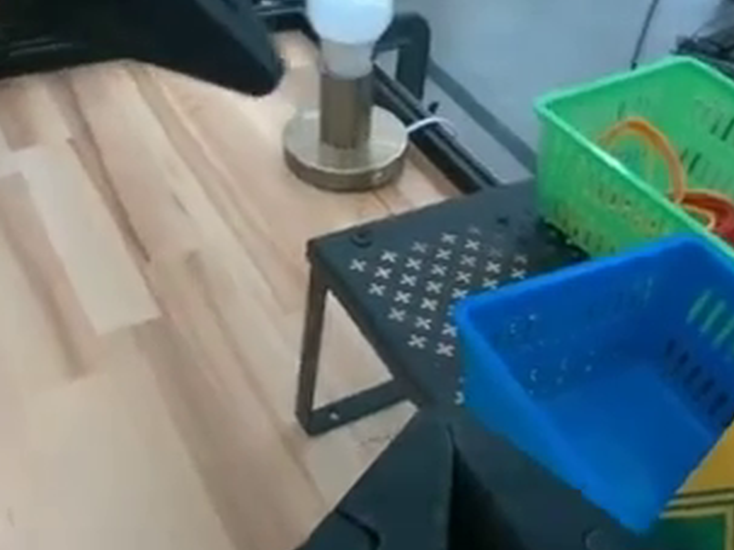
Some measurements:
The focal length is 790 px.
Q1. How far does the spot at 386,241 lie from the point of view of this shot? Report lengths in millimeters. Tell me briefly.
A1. 355 mm.

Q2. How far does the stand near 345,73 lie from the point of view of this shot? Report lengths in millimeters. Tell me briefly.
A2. 567 mm.

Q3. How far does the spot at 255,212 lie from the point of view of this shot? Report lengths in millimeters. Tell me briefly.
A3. 574 mm.

